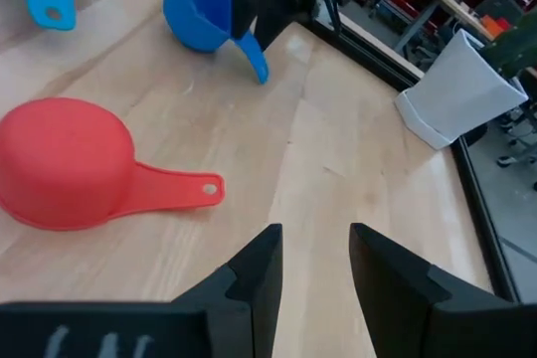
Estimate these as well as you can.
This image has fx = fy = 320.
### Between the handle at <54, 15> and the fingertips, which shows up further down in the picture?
The fingertips.

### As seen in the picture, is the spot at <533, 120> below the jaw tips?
No.

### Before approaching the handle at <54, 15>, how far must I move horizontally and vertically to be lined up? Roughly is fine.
Left 19 cm, up 9 cm.

